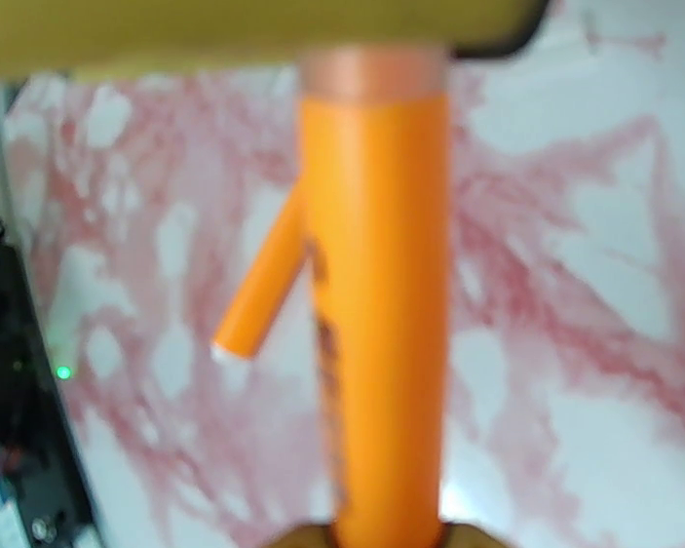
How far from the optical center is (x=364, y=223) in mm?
62

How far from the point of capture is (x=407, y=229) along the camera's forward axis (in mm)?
62

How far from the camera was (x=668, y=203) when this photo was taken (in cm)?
16.9

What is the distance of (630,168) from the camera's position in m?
0.178

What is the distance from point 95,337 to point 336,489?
0.267 metres

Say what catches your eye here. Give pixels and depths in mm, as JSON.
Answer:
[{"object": "orange pen", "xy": [374, 281], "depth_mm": 64}]

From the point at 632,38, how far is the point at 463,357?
0.116 m

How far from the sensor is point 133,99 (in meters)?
0.336

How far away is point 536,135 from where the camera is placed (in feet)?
0.649

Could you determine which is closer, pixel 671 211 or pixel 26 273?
pixel 671 211

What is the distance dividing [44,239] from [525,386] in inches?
11.92

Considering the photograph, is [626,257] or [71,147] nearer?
[626,257]

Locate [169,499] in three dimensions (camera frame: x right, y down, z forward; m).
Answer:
(-0.076, 0.098, 0.263)

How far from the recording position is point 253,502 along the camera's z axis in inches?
9.29

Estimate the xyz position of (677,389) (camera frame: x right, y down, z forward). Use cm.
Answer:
(9.1, 3.2, 15.9)

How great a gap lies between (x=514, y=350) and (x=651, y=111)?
0.275 feet

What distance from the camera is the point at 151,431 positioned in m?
0.276
